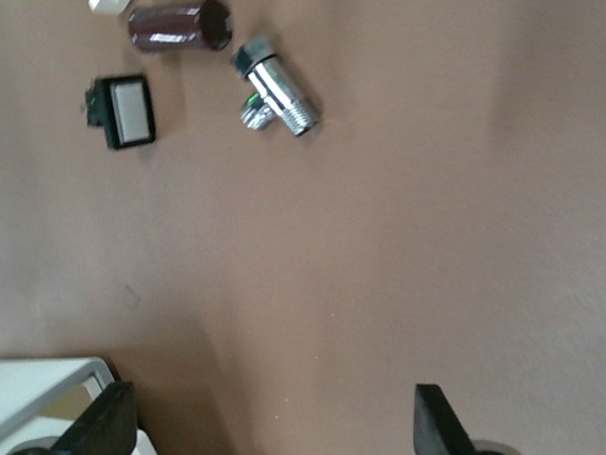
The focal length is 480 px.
pixel (492,171) distance to camera (centimeters): 23.7
pixel (142,274) to pixel (130,48) depth separation (centimeters): 8.5
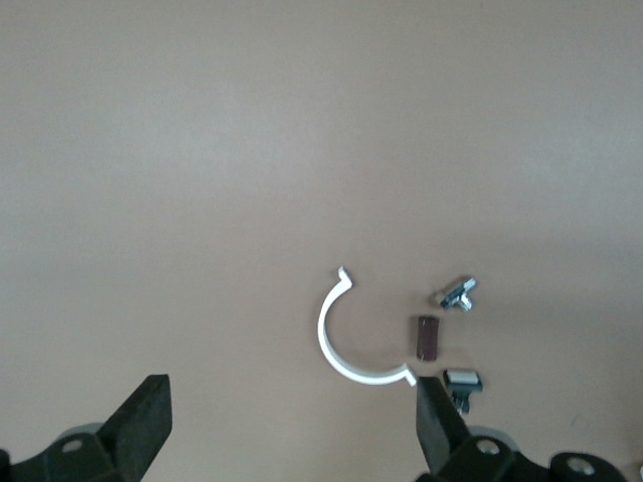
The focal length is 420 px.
pixel (300,353) distance to camera (centimeters): 64.4
